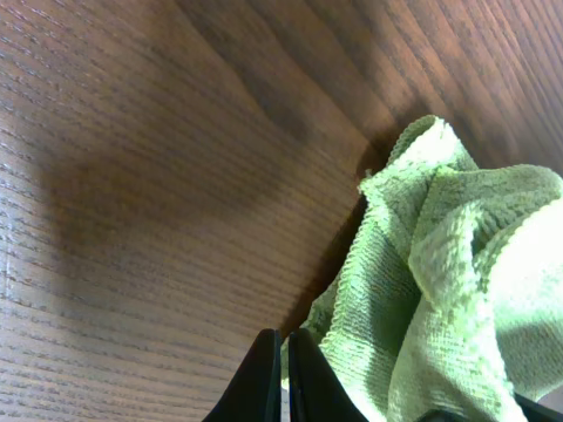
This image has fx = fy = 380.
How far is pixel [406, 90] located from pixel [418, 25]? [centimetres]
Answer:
Looks like 2.5 centimetres.
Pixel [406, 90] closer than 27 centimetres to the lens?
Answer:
yes
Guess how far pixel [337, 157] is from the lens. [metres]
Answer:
It's 0.145 metres away.
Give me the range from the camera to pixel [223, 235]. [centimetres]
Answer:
Depth: 12.9 centimetres.
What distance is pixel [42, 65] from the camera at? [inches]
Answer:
Its depth is about 3.6 inches.
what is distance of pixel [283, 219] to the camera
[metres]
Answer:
Close to 0.139 metres.
